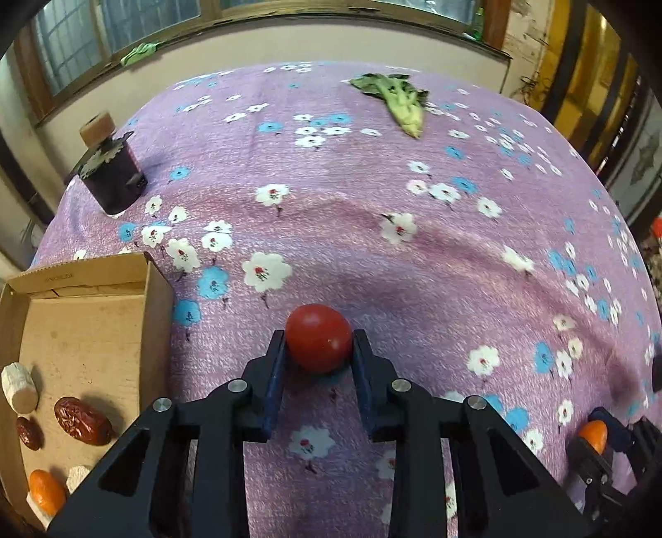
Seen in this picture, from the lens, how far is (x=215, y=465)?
0.045 m

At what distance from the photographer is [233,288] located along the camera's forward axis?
0.142m

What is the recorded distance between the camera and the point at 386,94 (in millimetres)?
252

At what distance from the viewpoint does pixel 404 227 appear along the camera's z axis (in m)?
0.144

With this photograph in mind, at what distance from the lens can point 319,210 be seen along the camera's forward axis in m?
0.154

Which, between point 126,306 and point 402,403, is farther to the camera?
point 126,306

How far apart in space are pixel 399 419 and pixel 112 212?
0.878 feet

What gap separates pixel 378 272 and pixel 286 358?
0.230 ft

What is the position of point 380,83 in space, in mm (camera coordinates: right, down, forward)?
(83, -252, 267)

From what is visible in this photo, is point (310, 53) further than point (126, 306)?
Yes

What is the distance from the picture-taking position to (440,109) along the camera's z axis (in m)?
0.278

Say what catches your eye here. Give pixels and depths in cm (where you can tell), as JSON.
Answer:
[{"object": "pale stopper", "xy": [97, 129]}, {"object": "purple floral cloth", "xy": [372, 231], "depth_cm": 15.3}, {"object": "leafy green vegetable", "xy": [396, 101], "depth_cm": 24.0}, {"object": "red tomato", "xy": [319, 338], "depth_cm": 10.5}, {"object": "cardboard box", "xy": [155, 290], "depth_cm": 11.2}]

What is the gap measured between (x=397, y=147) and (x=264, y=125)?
142 millimetres

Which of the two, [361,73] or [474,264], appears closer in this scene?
[474,264]

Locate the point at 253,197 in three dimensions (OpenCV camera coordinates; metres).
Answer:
(-0.043, -0.049, 0.161)

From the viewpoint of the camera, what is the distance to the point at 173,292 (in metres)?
0.136

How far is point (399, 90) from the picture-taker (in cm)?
24.9

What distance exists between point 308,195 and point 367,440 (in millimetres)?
141
